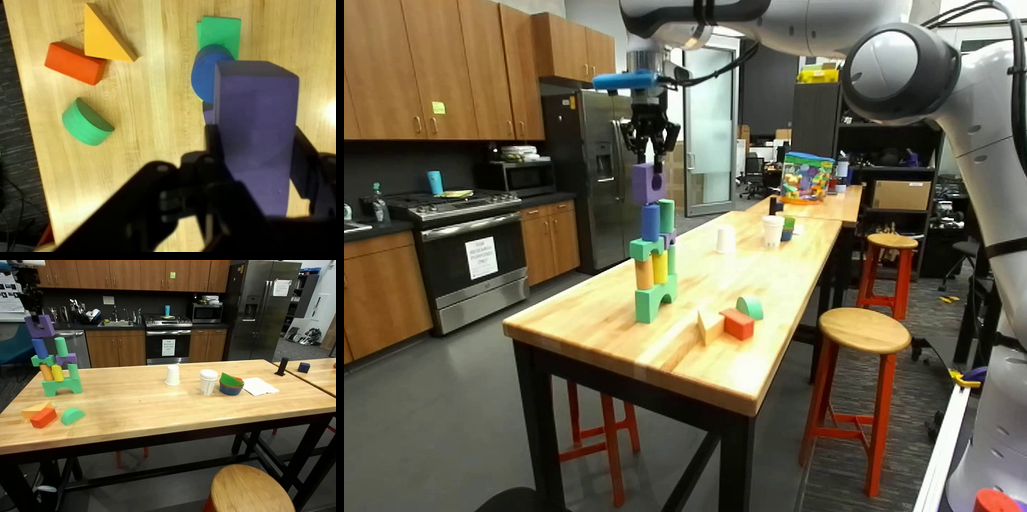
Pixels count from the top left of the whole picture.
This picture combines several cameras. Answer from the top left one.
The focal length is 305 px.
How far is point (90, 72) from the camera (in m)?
0.450
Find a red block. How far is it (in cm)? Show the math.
Location: (74, 62)
Edges: (70, 76), (81, 49)
Apparent span = √((81 − 70)² + (76 − 49)²) = 29 px
Real span ≈ 4.4 cm
Distance = focal length × real span / apparent span = 305 × 4.4 / 29 = 46.3 cm
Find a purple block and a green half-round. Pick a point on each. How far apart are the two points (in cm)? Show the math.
Purple block: pixel (259, 108), depth ≈ 15.1 cm
Green half-round: pixel (84, 125), depth ≈ 47.5 cm
Offset in the image plane ≈ 20.9 cm
Depth offset = 47.5 − 15.1 = 32.4 cm
Distance = √(offset in the image plane² + depth offset²) = √(20.9² + 32.4²) = 38.6 cm
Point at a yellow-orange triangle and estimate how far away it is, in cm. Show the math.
Location: (102, 37)
Edges: (84, 53), (114, 28)
Apparent span = √((114 − 84)² + (53 − 28)²) = 39 px
Real span ≈ 5.7 cm
Distance = focal length × real span / apparent span = 305 × 5.7 / 39 = 44.6 cm
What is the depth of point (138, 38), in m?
0.476
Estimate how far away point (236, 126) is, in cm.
15.2
